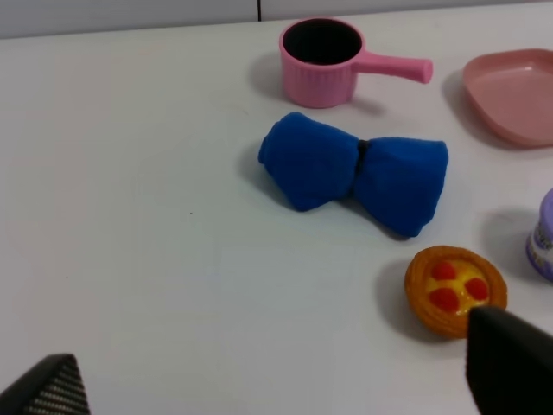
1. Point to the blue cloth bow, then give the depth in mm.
(356, 171), 458 mm
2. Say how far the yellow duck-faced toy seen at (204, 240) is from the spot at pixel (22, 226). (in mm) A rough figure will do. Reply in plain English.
I can't spot any yellow duck-faced toy.
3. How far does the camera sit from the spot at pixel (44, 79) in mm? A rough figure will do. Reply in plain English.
It's roughly 632 mm from the lens.
